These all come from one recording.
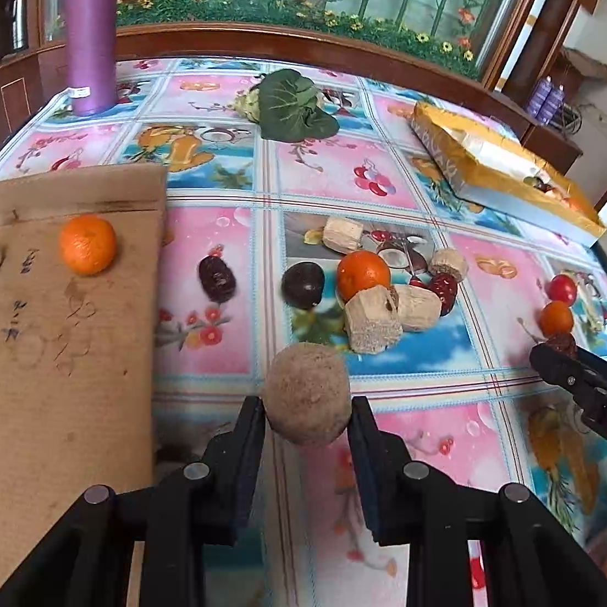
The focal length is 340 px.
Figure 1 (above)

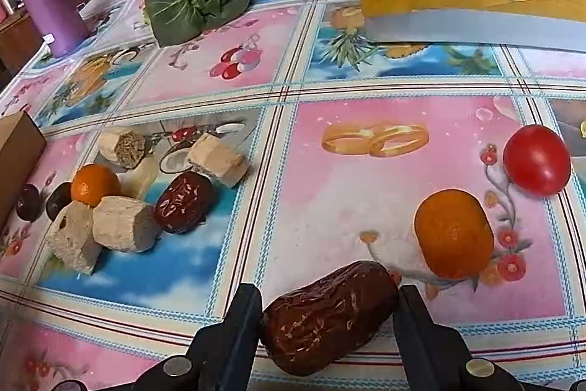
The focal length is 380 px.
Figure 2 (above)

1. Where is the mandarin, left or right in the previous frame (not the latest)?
Left.
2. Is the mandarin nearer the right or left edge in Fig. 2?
Right.
